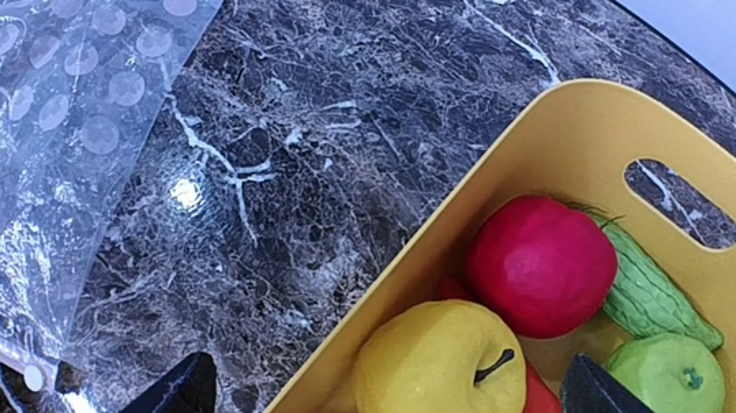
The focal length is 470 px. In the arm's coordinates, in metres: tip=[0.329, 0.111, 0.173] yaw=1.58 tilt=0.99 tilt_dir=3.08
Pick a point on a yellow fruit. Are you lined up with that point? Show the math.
Yellow fruit: at (438, 375)
Spot straight below the gripper: (366, 391)
Offset right in the image ≈ 0.026 m
Offset up in the image ≈ 0.006 m
Image right, in the arm's axes = (cos(yaw), sin(yaw)) = (cos(1.58), sin(1.58)) = (-0.009, 1.000)
Image up, in the arm's axes = (-sin(yaw), cos(yaw)) = (-1.000, -0.009)
Move = offset right × image right + offset up × image up = 0.026 × (-0.009, 1.000) + 0.006 × (-1.000, -0.009) = (-0.006, 0.026) m
Goal = tip + move = (0.329, 0.111) + (-0.006, 0.026) = (0.323, 0.137) m
Length of the move = √((-0.006)² + 0.026²) = 0.027 m
Lined up (within 0.02 m)? 0.027 ≥ 0.02, so no
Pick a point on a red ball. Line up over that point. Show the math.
Red ball: at (541, 262)
Spot straight below the gripper: (366, 391)
Offset right in the image ≈ 0.079 m
Offset up in the image ≈ 0.055 m
Image right, in the arm's axes = (cos(yaw), sin(yaw)) = (cos(1.58), sin(1.58)) = (-0.009, 1.000)
Image up, in the arm's axes = (-sin(yaw), cos(yaw)) = (-1.000, -0.009)
Move = offset right × image right + offset up × image up = 0.079 × (-0.009, 1.000) + 0.055 × (-1.000, -0.009) = (-0.056, 0.079) m
Goal = tip + move = (0.329, 0.111) + (-0.056, 0.079) = (0.273, 0.190) m
Length of the move = √((-0.056)² + 0.079²) = 0.097 m
Lined up to begin with (within 0.02 m)? 0.097 ≥ 0.02, so no
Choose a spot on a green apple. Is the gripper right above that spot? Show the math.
Green apple: at (671, 372)
Spot straight below the gripper: (366, 391)
Offset right in the image ≈ 0.148 m
Offset up in the image ≈ -0.005 m (measured parallel to the ground, though from here the point appears above the landing spot)
Image right, in the arm's axes = (cos(yaw), sin(yaw)) = (cos(1.58), sin(1.58)) = (-0.009, 1.000)
Image up, in the arm's axes = (-sin(yaw), cos(yaw)) = (-1.000, -0.009)
Move = offset right × image right + offset up × image up = 0.148 × (-0.009, 1.000) + (-0.005) × (-1.000, -0.009) = (0.004, 0.148) m
Goal = tip + move = (0.329, 0.111) + (0.004, 0.148) = (0.333, 0.259) m
Length of the move = √(0.004² + 0.148²) = 0.148 m
Lined up (within 0.02 m)? 0.148 ≥ 0.02, so no
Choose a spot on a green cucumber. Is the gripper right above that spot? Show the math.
Green cucumber: at (644, 303)
Spot straight below the gripper: (366, 391)
Offset right in the image ≈ 0.159 m
Offset up in the image ≈ 0.039 m
Image right, in the arm's axes = (cos(yaw), sin(yaw)) = (cos(1.58), sin(1.58)) = (-0.009, 1.000)
Image up, in the arm's axes = (-sin(yaw), cos(yaw)) = (-1.000, -0.009)
Move = offset right × image right + offset up × image up = 0.159 × (-0.009, 1.000) + 0.039 × (-1.000, -0.009) = (-0.040, 0.159) m
Goal = tip + move = (0.329, 0.111) + (-0.040, 0.159) = (0.289, 0.270) m
Length of the move = √((-0.040)² + 0.159²) = 0.164 m
Lined up (within 0.02 m)? 0.164 ≥ 0.02, so no
